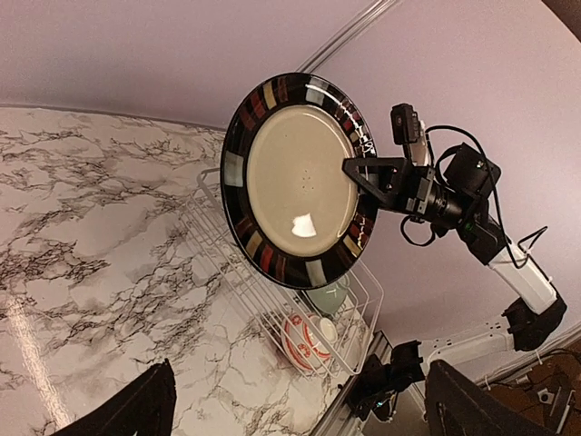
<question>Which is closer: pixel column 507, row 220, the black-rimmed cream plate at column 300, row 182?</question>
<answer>black-rimmed cream plate at column 300, row 182</answer>
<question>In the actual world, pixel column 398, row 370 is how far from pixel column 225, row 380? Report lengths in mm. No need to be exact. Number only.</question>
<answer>348</answer>
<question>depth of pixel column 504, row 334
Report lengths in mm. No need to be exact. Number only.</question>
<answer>444</answer>
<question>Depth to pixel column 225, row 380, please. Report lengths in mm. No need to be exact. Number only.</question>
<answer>395</answer>
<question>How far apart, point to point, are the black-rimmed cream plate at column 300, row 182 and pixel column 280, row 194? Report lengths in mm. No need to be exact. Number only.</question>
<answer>28</answer>
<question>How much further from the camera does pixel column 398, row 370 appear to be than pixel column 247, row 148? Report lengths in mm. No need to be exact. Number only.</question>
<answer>289</answer>
